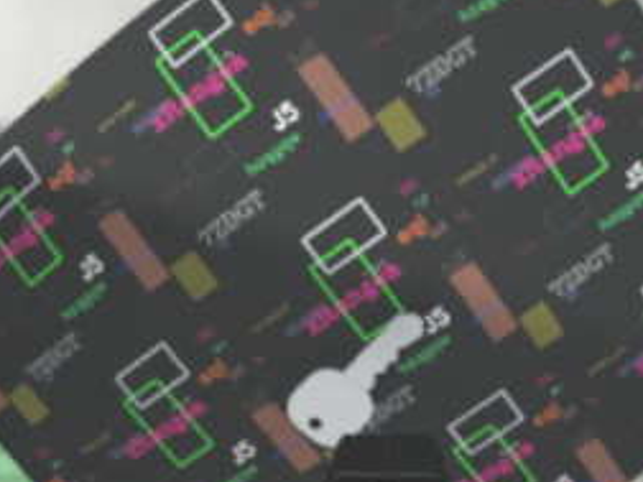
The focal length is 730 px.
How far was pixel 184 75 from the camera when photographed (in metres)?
0.182

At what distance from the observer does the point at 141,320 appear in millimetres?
195

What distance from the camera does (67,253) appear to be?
0.192 meters

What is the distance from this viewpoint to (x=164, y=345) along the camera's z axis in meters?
0.197

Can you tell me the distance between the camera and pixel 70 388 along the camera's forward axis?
0.658ft

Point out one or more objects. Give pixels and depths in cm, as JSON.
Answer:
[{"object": "key", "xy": [350, 383], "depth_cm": 19.3}, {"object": "box", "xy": [345, 197], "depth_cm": 18.7}]

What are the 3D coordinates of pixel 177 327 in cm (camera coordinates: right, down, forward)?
(-3.9, 2.3, 19.5)

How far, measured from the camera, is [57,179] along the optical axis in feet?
0.618

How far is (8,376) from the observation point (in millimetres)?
201

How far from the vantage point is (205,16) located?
179 mm
